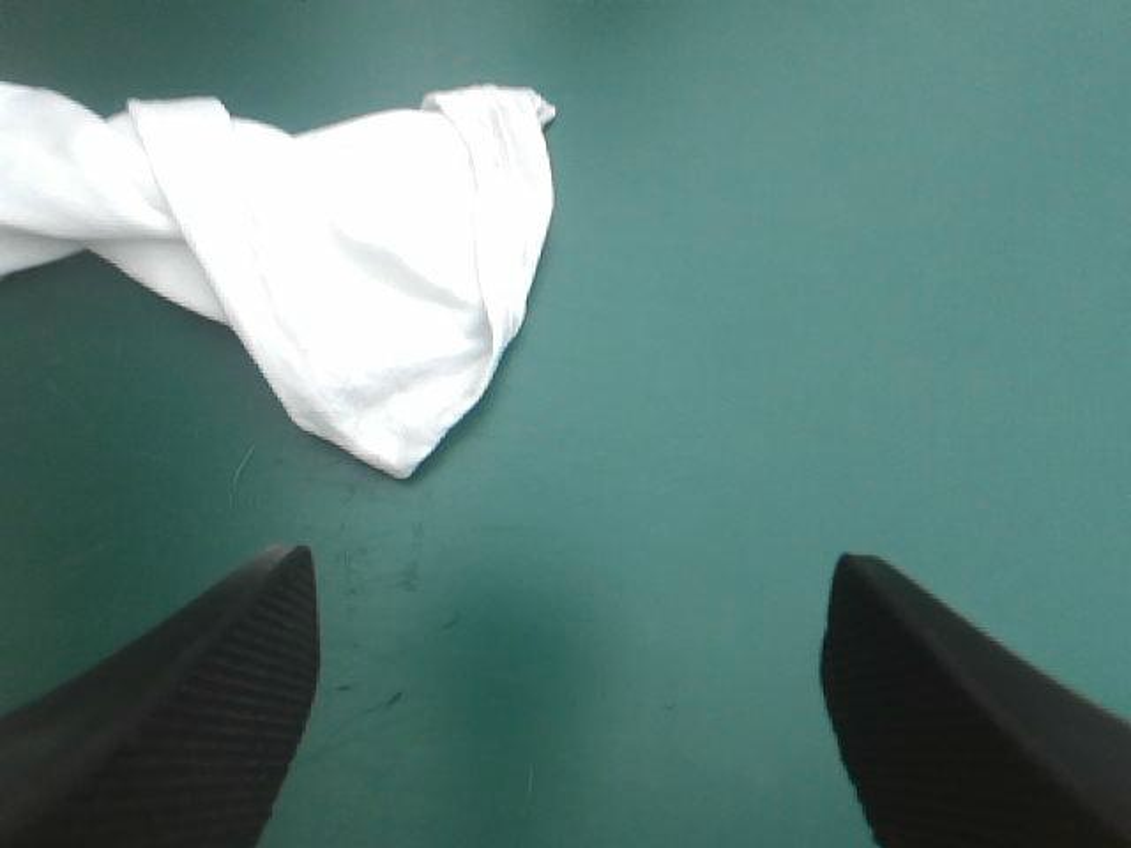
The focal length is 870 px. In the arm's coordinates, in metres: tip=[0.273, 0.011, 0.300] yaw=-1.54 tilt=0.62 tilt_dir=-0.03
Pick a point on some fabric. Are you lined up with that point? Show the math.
Fabric: at (366, 248)
Going straight down, the gripper lands at: (536, 613)
Error right in the picture ~ -0.073 m
Error up in the picture ~ 0.142 m
Picture right, in the arm's axes = (cos(yaw), sin(yaw)) = (cos(-1.54), sin(-1.54)) = (0.031, -1.000)
Picture up, in the arm's axes = (-sin(yaw), cos(yaw)) = (1.000, 0.031)
Move = error right * picture right + error up * picture up = -0.073 * (0.031, -1.000) + 0.142 * (1.000, 0.031) = (0.140, 0.077) m
Goal = tip + move = (0.273, 0.011) + (0.140, 0.077) = (0.413, 0.088) m
Length of the move = sqrt(0.140**2 + 0.077**2) = 0.160 m
Lined up (within 0.02 m)? 0.160 >= 0.02, so no
